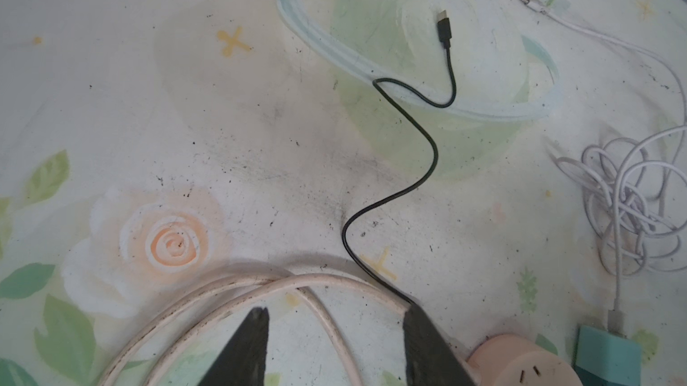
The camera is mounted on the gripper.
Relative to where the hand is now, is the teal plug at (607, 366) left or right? right
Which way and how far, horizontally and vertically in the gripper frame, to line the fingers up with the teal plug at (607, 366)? right by 21.5 cm, down by 16.3 cm
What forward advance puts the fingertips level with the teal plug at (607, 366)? 8.2 cm
